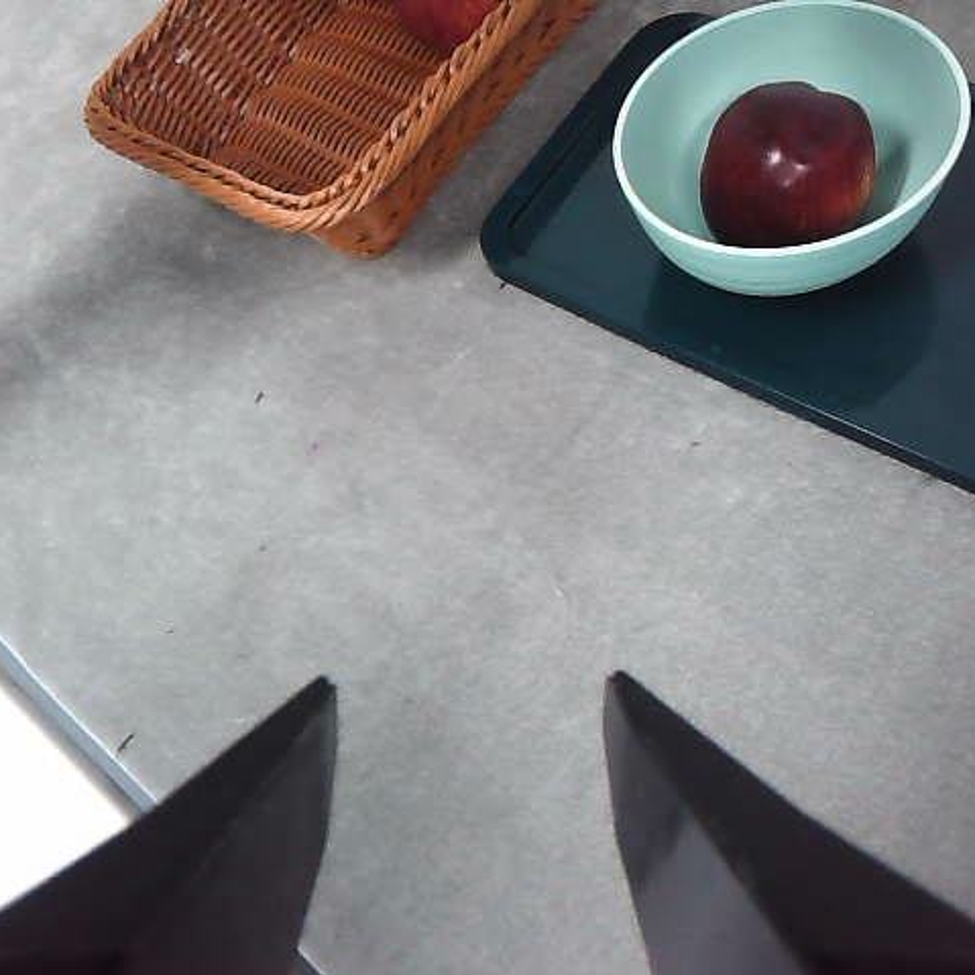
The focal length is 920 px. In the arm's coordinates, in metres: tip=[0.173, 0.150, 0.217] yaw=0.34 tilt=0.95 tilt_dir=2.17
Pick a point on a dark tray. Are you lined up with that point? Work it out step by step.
Dark tray: pixel (953, 357)
Where the gripper would land, going straight down: (675, 894)
Offset right in the picture: about 0.118 m
Offset up in the picture: about 0.172 m
Picture right, in the arm's axes = (cos(yaw), sin(yaw)) = (cos(0.34), sin(0.34)) = (0.943, 0.333)
Picture up, in the arm's axes = (-sin(yaw), cos(yaw)) = (-0.333, 0.943)
Move = offset right * picture right + offset up * picture up = 0.118 * (0.943, 0.333) + 0.172 * (-0.333, 0.943) = (0.054, 0.201) m
Target = tip + move = (0.173, 0.150) + (0.054, 0.201) = (0.227, 0.351) m
Distance to move = sqrt(0.054^2 + 0.201^2) = 0.208 m
Lined up (within 0.02 m)? 0.208 >= 0.02, so no
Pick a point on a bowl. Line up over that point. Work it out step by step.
Bowl: pixel (864, 51)
Where the gripper would land, going straight down: (675, 894)
Offset right in the picture: about 0.109 m
Offset up in the picture: about 0.281 m
Picture right, in the arm's axes = (cos(yaw), sin(yaw)) = (cos(0.34), sin(0.34)) = (0.943, 0.333)
Picture up, in the arm's axes = (-sin(yaw), cos(yaw)) = (-0.333, 0.943)
Move = offset right * picture right + offset up * picture up = 0.109 * (0.943, 0.333) + 0.281 * (-0.333, 0.943) = (0.009, 0.301) m
Target = tip + move = (0.173, 0.150) + (0.009, 0.301) = (0.182, 0.451) m
Distance to move = sqrt(0.009^2 + 0.301^2) = 0.301 m
Lined up to begin with (within 0.02 m)? 0.301 >= 0.02, so no
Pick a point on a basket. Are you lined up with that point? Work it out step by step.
Basket: pixel (308, 112)
Where the gripper would land, going straight down: (675, 894)
Offset right in the picture: about -0.145 m
Offset up in the picture: about 0.380 m
Picture right, in the arm's axes = (cos(yaw), sin(yaw)) = (cos(0.34), sin(0.34)) = (0.943, 0.333)
Picture up, in the arm's axes = (-sin(yaw), cos(yaw)) = (-0.333, 0.943)
Move = offset right * picture right + offset up * picture up = -0.145 * (0.943, 0.333) + 0.380 * (-0.333, 0.943) = (-0.263, 0.310) m
Target = tip + move = (0.173, 0.150) + (-0.263, 0.310) = (-0.090, 0.460) m
Distance to move = sqrt((-0.263)^2 + 0.310^2) = 0.407 m
Lined up (within 0.02 m)? 0.407 >= 0.02, so no
